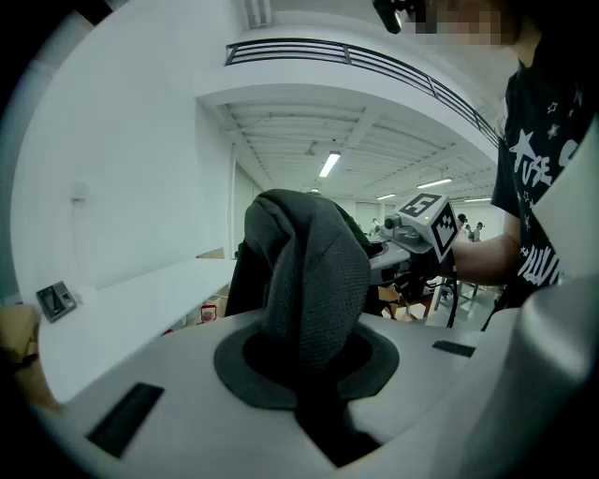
Can you tell how far the spot at pixel (232, 237) is from the camera? Measure in m. Tell me briefly.
Answer:
I'd estimate 2.2 metres.
Compute the depth of the spot at pixel (306, 139) in camera coordinates. Measure in m. Tell me briefly.
Answer:
Approximately 2.4 metres.
Depth of the spot at pixel (298, 169) from the viewer? Measure in m. Tell me briefly.
Answer:
Approximately 3.8 metres.
Depth reading at the spot at pixel (228, 135)? Measure in m. Tell me briefly.
Answer:
Its depth is about 1.8 metres.
Compute the depth of the spot at pixel (197, 163) in camera coordinates. Measure in m. Tell me briefly.
Answer:
The spot at pixel (197, 163) sits about 1.2 metres away.
Which is closest to the camera between the spot at pixel (250, 166) and the spot at pixel (333, 335)? Tell me briefly.
Answer:
The spot at pixel (333, 335).
